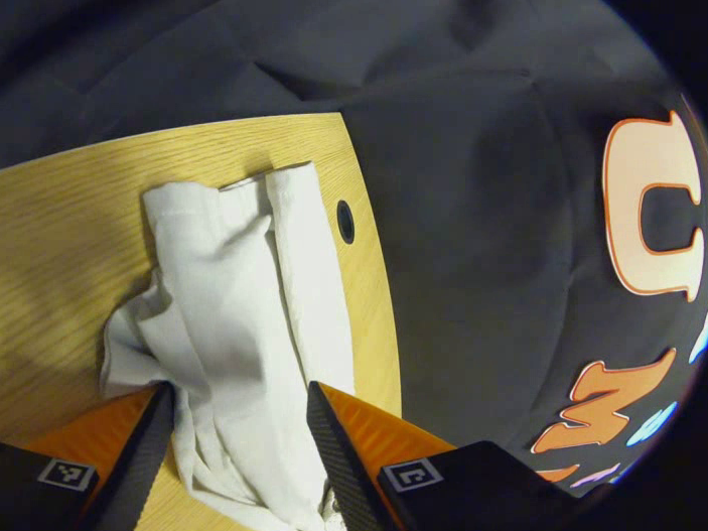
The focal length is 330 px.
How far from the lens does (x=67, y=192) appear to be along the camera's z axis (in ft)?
0.28

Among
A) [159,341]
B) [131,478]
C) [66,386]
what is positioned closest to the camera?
[131,478]

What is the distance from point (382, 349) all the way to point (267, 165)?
1.351ft

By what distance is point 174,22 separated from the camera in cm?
27.4

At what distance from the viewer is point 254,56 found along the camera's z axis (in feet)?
1.19

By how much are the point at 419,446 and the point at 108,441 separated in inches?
3.75

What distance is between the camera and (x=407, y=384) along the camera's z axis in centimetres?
72.7

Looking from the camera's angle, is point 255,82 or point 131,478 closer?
point 131,478

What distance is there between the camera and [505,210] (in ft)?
1.54

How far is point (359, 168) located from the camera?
1.711 ft

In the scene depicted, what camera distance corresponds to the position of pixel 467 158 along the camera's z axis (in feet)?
1.50

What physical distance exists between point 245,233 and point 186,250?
47 mm

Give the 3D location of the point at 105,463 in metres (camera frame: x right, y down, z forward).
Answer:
(-0.057, 0.063, 0.051)

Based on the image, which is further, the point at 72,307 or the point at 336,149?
the point at 336,149

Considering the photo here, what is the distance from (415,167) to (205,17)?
1.325 ft

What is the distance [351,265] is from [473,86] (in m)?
0.36

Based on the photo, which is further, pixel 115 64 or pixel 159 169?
pixel 115 64

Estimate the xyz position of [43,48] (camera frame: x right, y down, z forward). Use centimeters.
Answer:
(-43.0, -40.1, 20.6)

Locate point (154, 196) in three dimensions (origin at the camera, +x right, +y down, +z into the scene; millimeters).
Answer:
(-90, -37, 124)

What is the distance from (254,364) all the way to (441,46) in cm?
50.3

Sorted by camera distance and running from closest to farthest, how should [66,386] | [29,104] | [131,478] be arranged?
[131,478] → [66,386] → [29,104]

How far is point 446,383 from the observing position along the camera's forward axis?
667mm

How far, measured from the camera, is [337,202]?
39.0 centimetres
